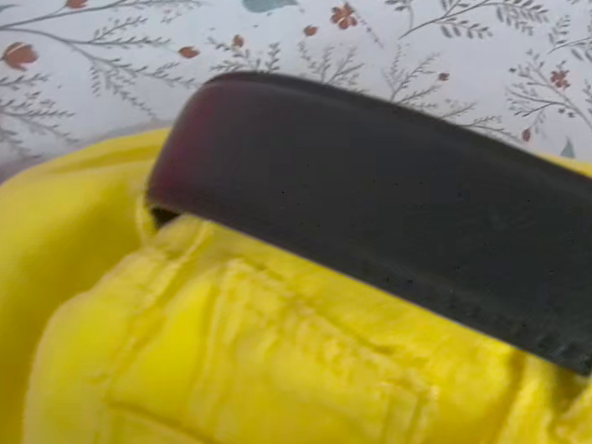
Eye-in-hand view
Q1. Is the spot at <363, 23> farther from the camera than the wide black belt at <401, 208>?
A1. yes

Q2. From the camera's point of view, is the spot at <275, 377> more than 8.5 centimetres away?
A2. yes

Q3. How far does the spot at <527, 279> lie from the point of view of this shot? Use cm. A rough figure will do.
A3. 9 centimetres

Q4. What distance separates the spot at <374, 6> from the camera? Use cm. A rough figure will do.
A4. 36 centimetres

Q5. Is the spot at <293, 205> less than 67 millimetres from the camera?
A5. no

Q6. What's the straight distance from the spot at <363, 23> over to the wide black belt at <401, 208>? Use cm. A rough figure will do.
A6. 28 centimetres

